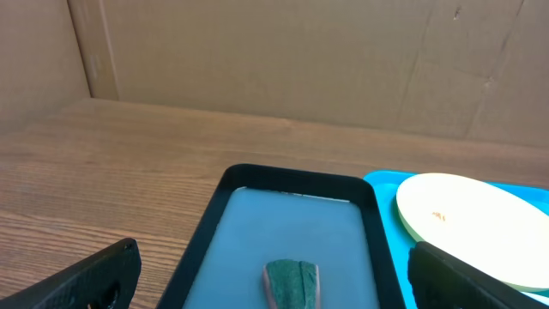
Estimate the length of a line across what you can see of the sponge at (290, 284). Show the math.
True size ≈ 4.8 cm
Edges: (263, 284), (319, 284)
Size in pixels = 319 - 263 = 56 px
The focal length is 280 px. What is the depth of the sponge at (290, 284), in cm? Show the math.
Depth = focal length × true size / size in pixels = 280 × 4.8 / 56 = 24.0 cm
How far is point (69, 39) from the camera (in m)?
0.588
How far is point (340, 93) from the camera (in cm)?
57.6
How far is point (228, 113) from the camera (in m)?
0.625
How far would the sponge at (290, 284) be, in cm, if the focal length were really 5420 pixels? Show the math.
Depth = focal length × true size / size in pixels = 5420 × 4.8 / 56 = 464.6 cm
